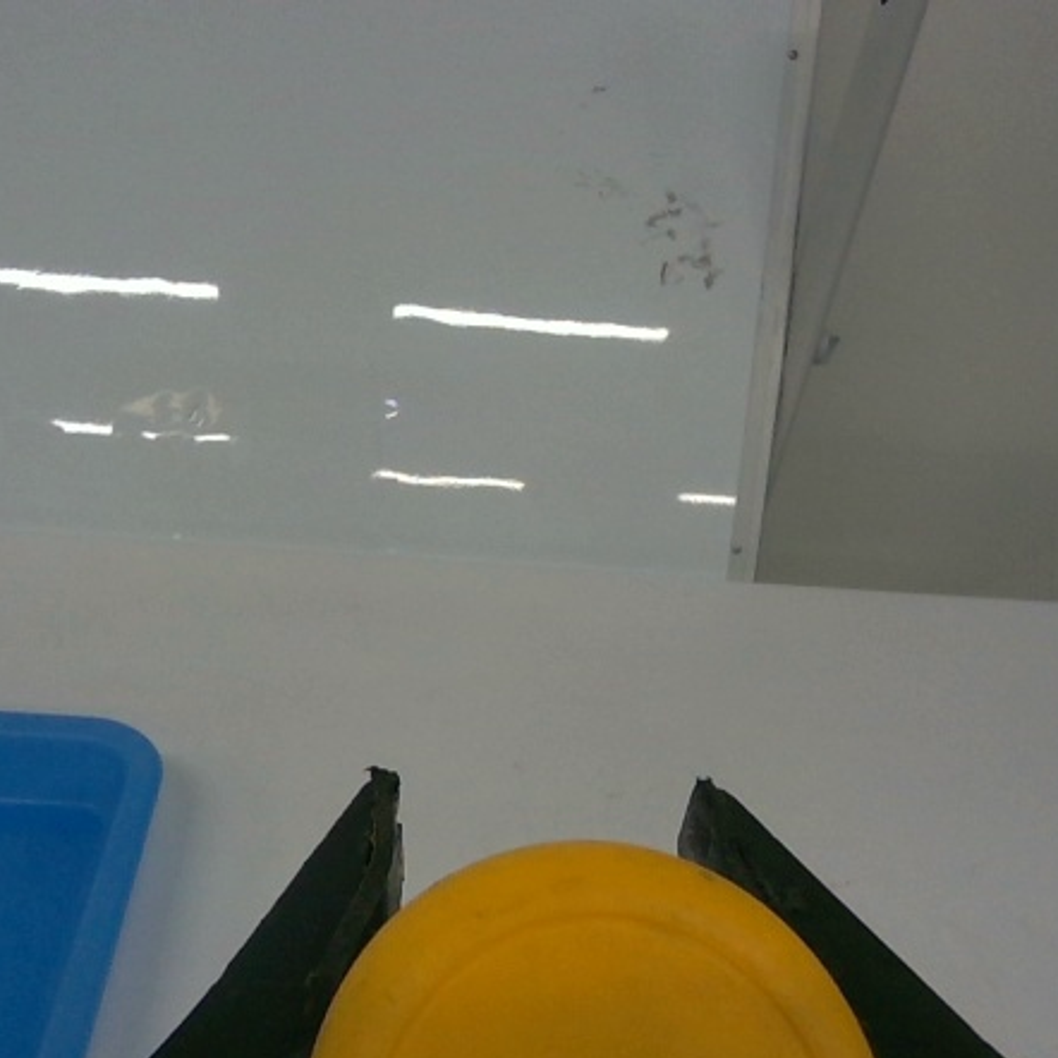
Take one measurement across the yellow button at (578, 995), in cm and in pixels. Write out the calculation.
Physical span ≈ 3.5 cm
Endpoints: (338, 995), (838, 995)
Apparent span = 838 - 338 = 500 px
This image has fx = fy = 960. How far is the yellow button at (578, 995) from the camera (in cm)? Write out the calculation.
Distance = focal length × physical span / apparent span = 960 × 3.5 / 500 = 6.7 cm
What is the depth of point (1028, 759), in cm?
50.4
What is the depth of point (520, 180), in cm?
58.3
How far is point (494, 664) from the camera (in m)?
0.518
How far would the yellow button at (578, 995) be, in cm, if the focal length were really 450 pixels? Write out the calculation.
Distance = focal length × physical span / apparent span = 450 × 3.5 / 500 = 3.1 cm
